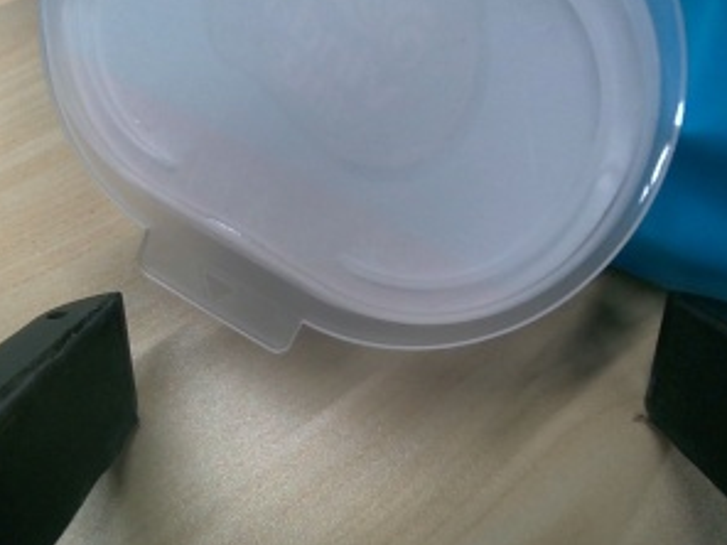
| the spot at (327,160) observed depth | 7.5 cm |
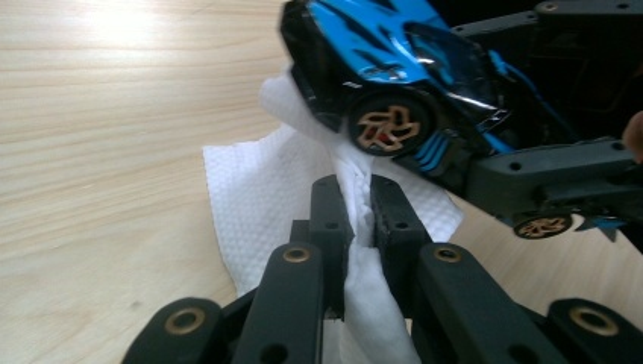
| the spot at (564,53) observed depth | 13.6 cm |
